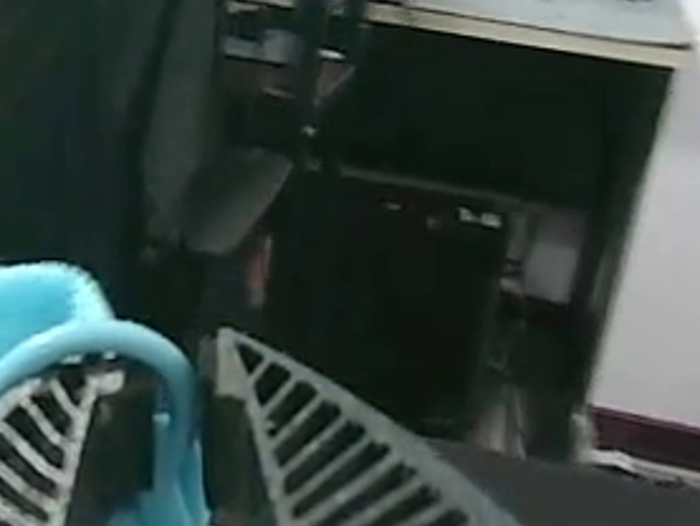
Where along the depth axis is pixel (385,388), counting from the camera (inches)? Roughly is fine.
69 inches
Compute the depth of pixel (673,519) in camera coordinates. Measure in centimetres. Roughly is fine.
44 centimetres
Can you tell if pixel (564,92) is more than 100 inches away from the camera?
no
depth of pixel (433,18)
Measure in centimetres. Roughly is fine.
147 centimetres
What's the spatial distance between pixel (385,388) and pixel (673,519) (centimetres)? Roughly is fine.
132 centimetres
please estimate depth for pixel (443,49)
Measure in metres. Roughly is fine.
1.60 metres
